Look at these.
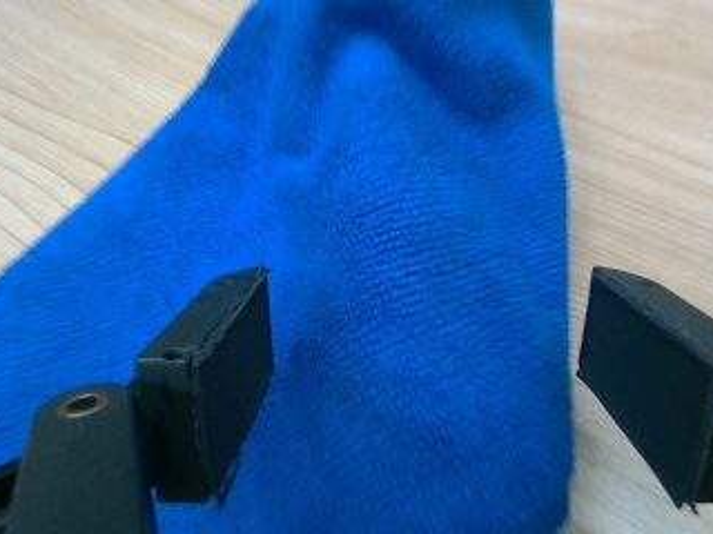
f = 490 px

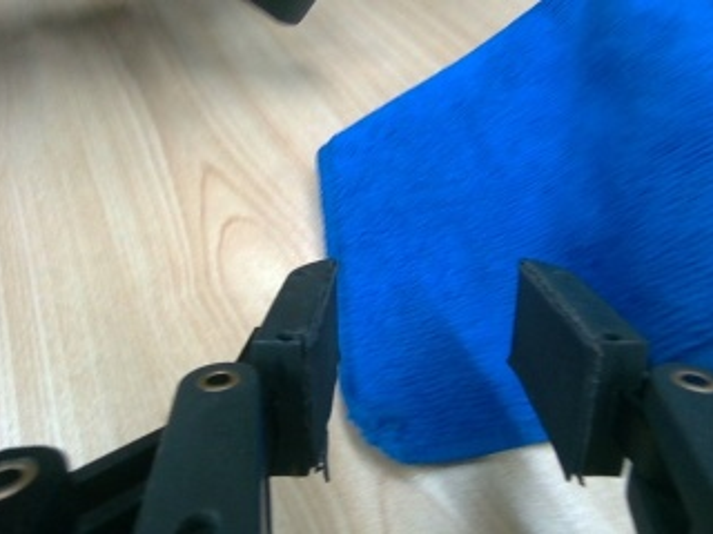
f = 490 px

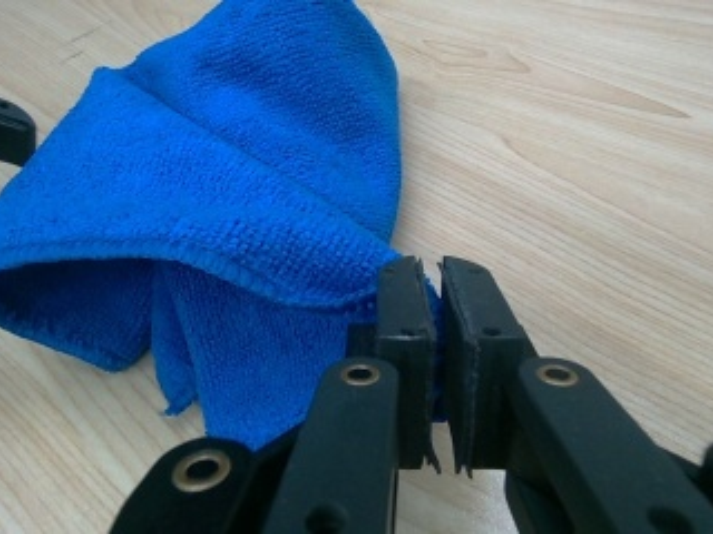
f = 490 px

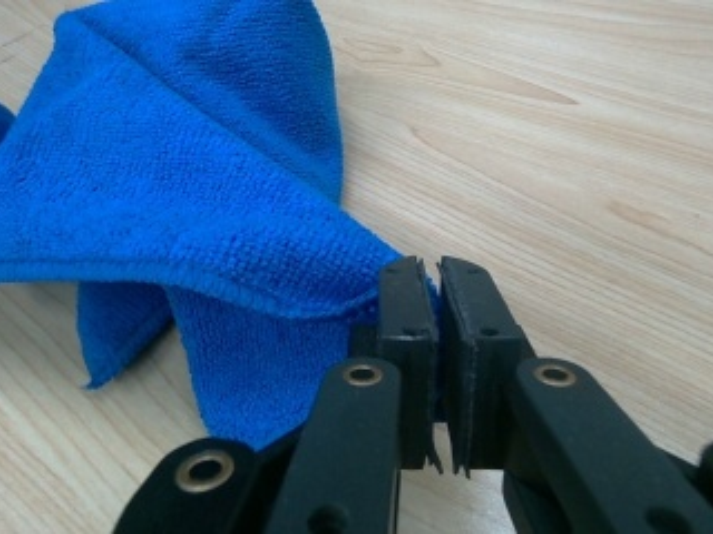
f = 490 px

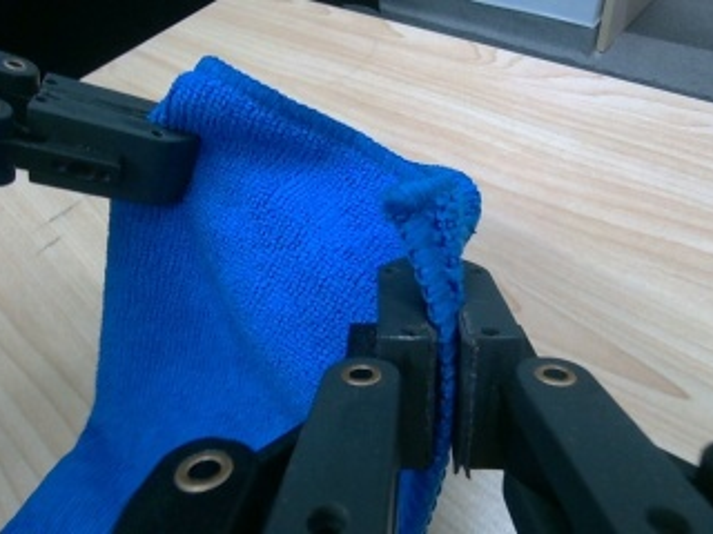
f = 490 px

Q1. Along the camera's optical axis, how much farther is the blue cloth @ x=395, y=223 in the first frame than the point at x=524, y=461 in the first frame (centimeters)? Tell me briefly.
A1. Roughly 3.2 centimeters.

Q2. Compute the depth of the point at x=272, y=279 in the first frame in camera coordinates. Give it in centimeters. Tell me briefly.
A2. The depth is 12.7 centimeters.

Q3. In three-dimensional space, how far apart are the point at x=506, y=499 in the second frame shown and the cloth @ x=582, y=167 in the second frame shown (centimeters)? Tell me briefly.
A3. It's about 9.7 centimeters.

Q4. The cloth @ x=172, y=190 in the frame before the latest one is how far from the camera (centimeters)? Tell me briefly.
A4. 11.8 centimeters.

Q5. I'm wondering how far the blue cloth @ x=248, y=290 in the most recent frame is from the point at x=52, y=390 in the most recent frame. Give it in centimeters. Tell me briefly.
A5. It's about 16.4 centimeters.

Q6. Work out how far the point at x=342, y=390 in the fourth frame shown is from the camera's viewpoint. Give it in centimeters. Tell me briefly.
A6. I'd estimate 6.7 centimeters.

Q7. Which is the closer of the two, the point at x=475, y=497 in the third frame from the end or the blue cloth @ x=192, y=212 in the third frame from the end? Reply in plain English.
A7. Going with the blue cloth @ x=192, y=212 in the third frame from the end.

